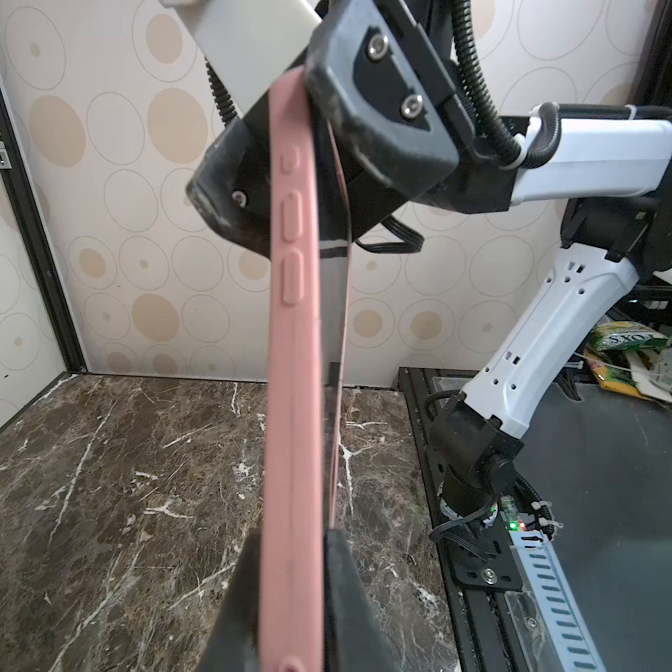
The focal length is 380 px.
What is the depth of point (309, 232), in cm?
8.1
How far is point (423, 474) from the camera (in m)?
0.543
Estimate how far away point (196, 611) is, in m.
0.402
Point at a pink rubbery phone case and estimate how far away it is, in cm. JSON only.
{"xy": [293, 561], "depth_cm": 6.3}
